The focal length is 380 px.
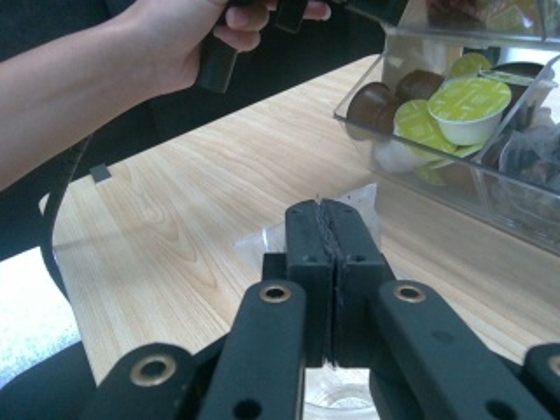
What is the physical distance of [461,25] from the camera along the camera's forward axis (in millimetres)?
270

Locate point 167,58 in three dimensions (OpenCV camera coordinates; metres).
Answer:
(-0.073, -0.098, 0.245)

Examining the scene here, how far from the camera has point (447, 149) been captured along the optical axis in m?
0.27

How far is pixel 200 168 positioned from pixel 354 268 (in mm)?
399

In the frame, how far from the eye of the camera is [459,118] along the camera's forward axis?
25.5 cm

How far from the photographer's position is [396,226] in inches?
12.39

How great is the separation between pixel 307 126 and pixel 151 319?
1.026 feet

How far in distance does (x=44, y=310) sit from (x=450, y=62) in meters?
1.19

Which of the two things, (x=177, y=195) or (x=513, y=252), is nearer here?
(x=513, y=252)

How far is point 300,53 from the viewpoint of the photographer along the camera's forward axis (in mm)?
1342

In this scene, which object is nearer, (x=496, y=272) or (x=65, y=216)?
(x=496, y=272)

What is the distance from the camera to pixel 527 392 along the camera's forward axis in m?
0.05

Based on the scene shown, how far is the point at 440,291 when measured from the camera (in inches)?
10.04

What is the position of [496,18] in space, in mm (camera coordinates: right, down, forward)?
(143, -127, 247)

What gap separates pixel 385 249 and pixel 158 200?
9.79 inches

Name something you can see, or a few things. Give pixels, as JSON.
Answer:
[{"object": "clear wrapper", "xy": [266, 238]}]

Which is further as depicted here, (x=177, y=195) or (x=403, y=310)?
(x=177, y=195)

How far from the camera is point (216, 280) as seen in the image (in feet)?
0.99
